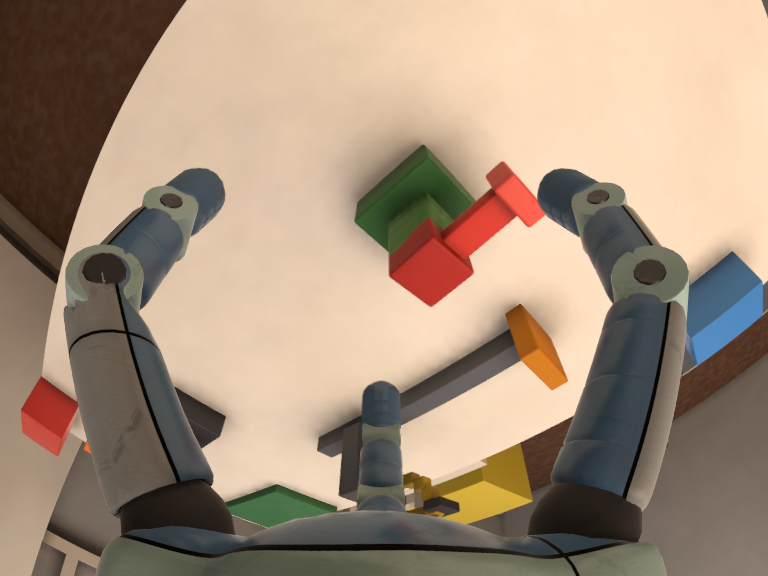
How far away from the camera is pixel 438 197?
25.1cm

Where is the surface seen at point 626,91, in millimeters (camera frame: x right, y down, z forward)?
(188, -152, 224)

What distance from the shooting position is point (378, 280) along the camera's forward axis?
0.34 meters

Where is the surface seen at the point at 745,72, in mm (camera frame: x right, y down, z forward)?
(328, -196, 190)

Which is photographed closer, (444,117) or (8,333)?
(444,117)

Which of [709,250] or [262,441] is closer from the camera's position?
[709,250]

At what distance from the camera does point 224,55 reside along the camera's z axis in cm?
21.7

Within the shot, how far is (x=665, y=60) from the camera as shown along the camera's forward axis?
203 millimetres

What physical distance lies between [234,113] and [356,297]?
7.56 inches

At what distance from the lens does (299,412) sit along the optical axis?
1.530 feet

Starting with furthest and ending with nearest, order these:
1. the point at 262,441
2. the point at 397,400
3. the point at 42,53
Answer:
1. the point at 42,53
2. the point at 262,441
3. the point at 397,400

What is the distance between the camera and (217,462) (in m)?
0.58

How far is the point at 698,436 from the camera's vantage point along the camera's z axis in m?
1.71

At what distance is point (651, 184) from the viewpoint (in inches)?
10.63

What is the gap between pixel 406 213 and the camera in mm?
248

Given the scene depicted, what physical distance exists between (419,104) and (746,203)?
0.37 m

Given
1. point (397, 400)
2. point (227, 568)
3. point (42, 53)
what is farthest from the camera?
point (42, 53)

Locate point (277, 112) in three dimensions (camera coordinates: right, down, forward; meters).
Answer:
(-0.077, -0.126, 0.246)

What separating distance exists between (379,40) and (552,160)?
0.516 ft

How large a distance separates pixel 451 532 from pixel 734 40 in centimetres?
40.8

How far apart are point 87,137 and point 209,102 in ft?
3.61

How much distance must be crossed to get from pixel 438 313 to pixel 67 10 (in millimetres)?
1333

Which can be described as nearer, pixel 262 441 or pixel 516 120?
pixel 516 120
